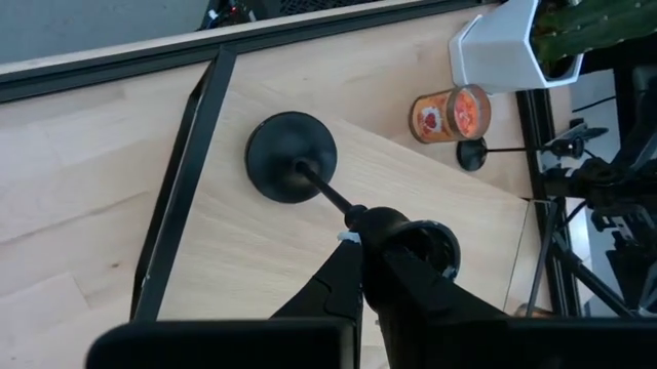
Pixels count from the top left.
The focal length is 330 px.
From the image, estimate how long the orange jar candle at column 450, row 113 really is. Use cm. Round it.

11 centimeters

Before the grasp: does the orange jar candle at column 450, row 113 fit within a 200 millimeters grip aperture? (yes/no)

yes

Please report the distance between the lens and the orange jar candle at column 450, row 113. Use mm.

444 millimeters

